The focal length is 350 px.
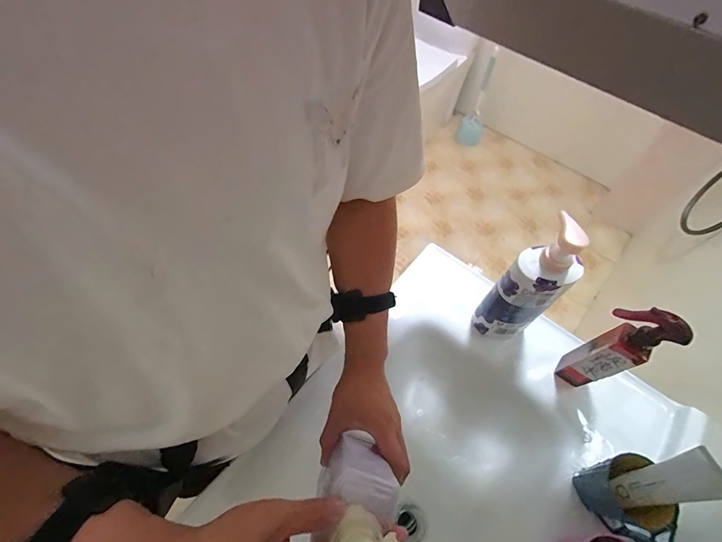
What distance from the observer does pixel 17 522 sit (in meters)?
0.242

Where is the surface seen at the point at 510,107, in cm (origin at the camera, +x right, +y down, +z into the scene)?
(75.7, -82.7, 175.1)

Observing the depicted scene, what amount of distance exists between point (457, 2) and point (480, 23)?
3.1 cm

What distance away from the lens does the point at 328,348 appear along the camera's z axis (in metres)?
0.518

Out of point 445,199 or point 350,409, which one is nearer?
point 350,409

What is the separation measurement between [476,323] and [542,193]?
4.586ft

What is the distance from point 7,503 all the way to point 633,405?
2.399 ft

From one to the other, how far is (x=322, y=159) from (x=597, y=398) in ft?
1.927

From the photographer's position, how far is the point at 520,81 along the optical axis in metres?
1.645

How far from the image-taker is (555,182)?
6.196ft

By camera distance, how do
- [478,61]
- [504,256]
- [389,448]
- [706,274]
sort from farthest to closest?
[478,61] > [504,256] > [706,274] > [389,448]

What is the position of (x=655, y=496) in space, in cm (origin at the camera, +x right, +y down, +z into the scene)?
(34.3, 26.2, 40.2)

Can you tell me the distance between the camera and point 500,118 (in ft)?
6.000

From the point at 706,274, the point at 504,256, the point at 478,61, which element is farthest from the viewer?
the point at 478,61

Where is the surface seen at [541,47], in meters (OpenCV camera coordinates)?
(0.161, -0.199, 0.308)

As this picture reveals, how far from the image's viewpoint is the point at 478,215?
1.740 metres

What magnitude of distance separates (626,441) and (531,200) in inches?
55.58

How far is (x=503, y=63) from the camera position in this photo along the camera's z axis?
166.3 cm

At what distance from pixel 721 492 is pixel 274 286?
50.2 cm

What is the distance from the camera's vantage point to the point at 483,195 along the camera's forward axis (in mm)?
1775

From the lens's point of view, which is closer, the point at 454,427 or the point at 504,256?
the point at 454,427

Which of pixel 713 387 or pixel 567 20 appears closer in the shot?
pixel 567 20

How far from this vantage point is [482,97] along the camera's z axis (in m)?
1.840
